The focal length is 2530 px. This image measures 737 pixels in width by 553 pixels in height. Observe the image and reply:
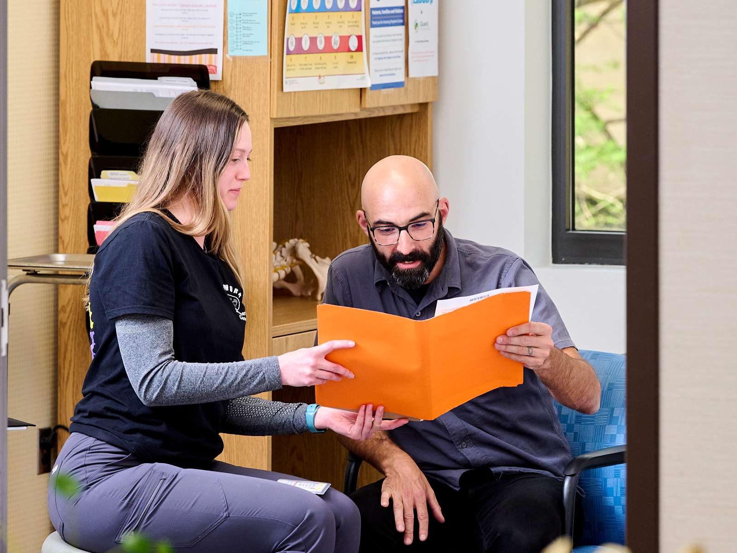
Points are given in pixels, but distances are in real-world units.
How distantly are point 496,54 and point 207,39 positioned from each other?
1593 millimetres

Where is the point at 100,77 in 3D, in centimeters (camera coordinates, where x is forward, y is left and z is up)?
(658, 69, 52)

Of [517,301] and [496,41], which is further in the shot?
[496,41]

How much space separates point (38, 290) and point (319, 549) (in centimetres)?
232

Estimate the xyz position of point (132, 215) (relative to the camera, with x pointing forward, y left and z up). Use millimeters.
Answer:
(4867, 453, 116)

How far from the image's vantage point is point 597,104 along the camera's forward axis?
8.04 meters

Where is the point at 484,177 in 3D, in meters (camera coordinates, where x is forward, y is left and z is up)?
(7.91, -0.36, 0.31)

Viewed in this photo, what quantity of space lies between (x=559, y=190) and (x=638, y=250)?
4.68m

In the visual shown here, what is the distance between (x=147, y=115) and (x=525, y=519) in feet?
6.50

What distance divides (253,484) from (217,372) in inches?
8.9

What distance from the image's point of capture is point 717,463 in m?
3.34

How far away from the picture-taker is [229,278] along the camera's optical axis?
517cm

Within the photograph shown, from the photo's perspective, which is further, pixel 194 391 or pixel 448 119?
pixel 448 119

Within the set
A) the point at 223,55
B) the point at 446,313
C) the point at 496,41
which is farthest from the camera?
the point at 496,41

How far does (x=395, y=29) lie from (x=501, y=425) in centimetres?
222

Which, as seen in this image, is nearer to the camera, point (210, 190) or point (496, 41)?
point (210, 190)

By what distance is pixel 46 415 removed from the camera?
6864 mm

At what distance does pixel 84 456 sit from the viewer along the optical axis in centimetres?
470

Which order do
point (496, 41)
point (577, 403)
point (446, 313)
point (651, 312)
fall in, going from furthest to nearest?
point (496, 41) → point (577, 403) → point (446, 313) → point (651, 312)

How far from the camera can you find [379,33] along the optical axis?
7.30 m

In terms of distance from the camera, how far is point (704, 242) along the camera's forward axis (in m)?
3.31

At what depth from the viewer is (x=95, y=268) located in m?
4.81

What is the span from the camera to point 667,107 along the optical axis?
10.9 feet
